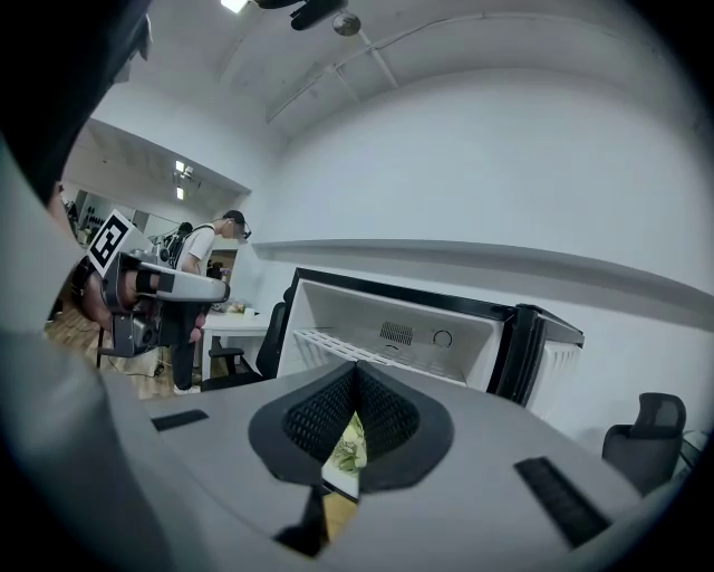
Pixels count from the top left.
1. depth of pixel (286, 200)
147.8 centimetres.
2. Taking pixel (445, 310) as the reference, how far behind it is pixel (365, 235) in depth?
68.5 centimetres.
3. Which is nearest the camera out of pixel (511, 236) and pixel (379, 160)?
Pixel (511, 236).
